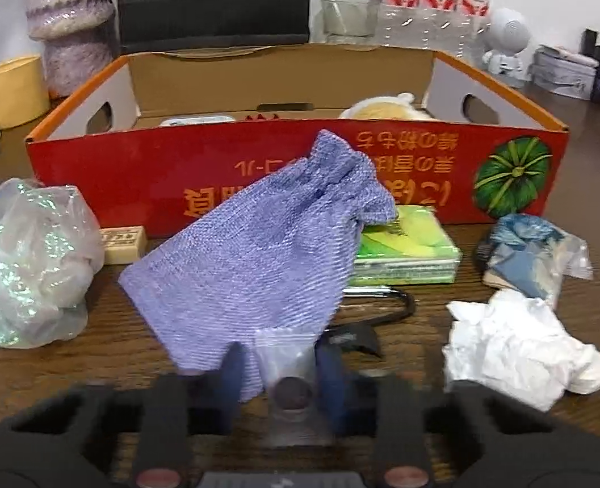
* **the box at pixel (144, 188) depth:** 21.8 centimeters
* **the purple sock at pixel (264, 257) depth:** 20.5 centimeters
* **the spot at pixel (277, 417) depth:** 12.6 centimeters
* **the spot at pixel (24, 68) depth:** 40.7 centimeters
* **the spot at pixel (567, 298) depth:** 20.8 centimeters
